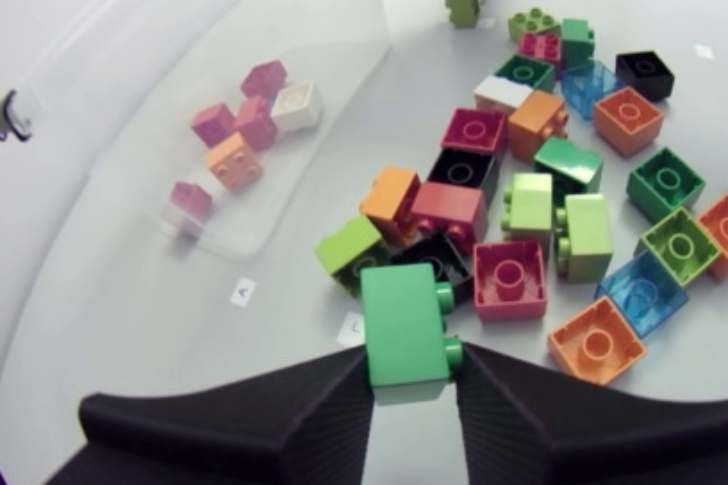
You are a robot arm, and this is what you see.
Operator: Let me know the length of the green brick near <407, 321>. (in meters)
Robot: About 0.031 meters.
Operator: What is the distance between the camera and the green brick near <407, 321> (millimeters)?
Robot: About 102 millimeters.
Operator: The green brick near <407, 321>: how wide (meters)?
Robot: About 0.020 meters.
